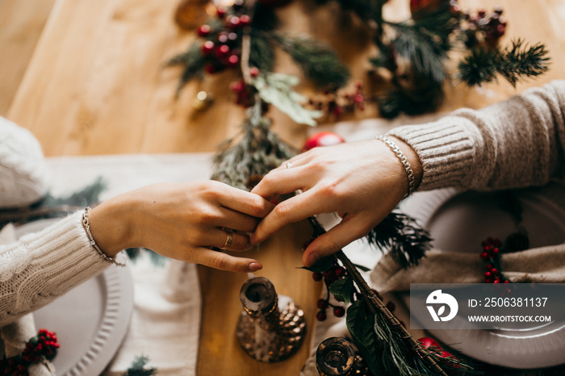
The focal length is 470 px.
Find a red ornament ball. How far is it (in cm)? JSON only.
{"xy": [322, 140], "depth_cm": 62.4}
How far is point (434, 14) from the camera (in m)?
0.711
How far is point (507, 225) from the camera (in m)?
0.551
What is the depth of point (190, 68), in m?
0.797
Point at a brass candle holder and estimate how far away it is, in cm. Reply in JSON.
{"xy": [269, 322], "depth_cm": 50.8}
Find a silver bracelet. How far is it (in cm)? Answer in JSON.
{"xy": [403, 161], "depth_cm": 49.8}
